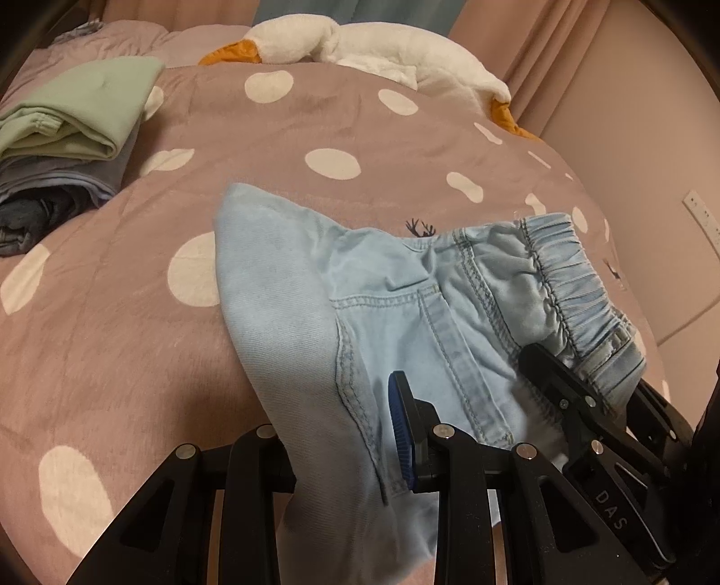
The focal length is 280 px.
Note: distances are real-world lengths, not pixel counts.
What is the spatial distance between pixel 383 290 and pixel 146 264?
167mm

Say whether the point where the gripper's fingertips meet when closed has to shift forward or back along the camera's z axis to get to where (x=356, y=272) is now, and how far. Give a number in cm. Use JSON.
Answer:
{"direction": "forward", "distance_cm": 2.3}

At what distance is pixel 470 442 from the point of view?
72 mm

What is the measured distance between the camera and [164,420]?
111mm

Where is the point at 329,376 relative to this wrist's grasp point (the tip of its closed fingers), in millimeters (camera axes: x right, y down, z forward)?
(-10, -12, -39)

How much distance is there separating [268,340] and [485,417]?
0.382ft

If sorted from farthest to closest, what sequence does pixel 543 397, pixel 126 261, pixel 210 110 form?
1. pixel 210 110
2. pixel 126 261
3. pixel 543 397

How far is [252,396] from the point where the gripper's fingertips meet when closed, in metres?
0.058

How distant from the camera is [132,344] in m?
0.124

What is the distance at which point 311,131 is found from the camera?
301 millimetres

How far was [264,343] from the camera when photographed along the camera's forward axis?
0.094m

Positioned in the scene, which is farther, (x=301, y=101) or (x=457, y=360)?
(x=301, y=101)

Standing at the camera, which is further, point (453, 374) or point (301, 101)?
point (301, 101)

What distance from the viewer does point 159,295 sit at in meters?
0.146

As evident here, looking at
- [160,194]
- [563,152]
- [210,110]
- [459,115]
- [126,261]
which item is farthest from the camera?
[563,152]

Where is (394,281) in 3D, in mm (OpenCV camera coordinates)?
(21, -15, 161)

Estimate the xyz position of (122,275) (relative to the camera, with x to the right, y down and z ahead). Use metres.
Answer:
(-0.166, -0.023, 0.141)

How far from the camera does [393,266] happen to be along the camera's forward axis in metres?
0.163

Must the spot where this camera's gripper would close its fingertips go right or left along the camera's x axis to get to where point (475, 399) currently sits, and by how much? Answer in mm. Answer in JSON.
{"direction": "right", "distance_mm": 63}

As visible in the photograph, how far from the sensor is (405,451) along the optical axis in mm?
78

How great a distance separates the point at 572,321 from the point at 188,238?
0.830ft

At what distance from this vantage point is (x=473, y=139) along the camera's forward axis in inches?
15.33

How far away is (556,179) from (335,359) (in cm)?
69.5

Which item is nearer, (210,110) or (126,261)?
(126,261)

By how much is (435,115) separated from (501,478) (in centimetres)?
48.2

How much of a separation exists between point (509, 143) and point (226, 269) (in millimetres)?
590

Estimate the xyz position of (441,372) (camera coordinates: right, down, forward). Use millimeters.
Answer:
(45, 35, 143)
